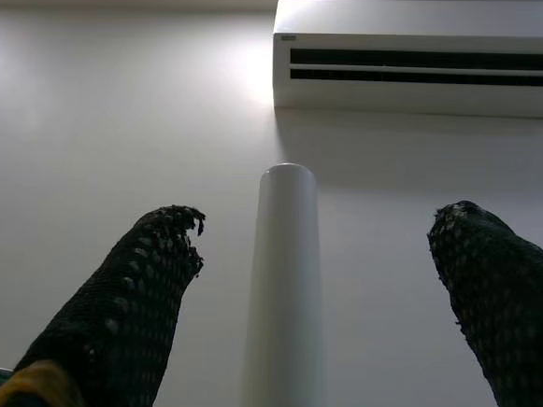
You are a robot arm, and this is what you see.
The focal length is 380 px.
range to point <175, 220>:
9 centimeters
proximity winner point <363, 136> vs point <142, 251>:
point <142, 251>
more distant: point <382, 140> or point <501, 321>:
point <382, 140>
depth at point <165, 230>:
9 centimeters
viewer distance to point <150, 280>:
7 centimeters
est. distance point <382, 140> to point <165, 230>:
81 centimeters
